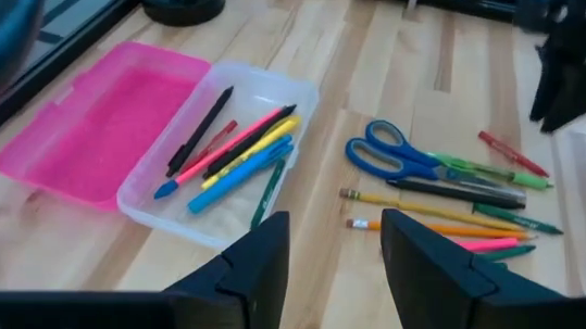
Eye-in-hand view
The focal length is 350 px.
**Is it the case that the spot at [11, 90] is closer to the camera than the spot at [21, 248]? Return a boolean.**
false

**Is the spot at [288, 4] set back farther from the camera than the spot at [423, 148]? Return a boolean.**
true

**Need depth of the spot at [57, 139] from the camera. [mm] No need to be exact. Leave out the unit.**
386

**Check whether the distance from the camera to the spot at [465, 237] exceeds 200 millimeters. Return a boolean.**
true

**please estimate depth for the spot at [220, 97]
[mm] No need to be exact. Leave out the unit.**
426

